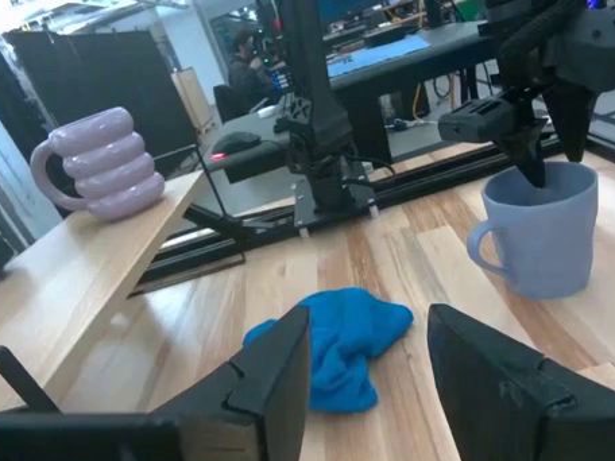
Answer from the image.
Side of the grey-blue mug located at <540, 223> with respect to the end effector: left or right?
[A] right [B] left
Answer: [A]
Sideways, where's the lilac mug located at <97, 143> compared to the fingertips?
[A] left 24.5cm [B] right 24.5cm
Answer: [A]
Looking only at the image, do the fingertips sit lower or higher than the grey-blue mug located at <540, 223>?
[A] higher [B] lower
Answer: [B]
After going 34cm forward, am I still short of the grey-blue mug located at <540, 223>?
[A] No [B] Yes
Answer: [A]
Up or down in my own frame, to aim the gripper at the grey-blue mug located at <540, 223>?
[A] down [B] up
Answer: [A]
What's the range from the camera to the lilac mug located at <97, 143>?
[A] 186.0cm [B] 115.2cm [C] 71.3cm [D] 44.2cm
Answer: [D]
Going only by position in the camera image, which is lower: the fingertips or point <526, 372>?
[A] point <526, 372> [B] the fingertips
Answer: [A]
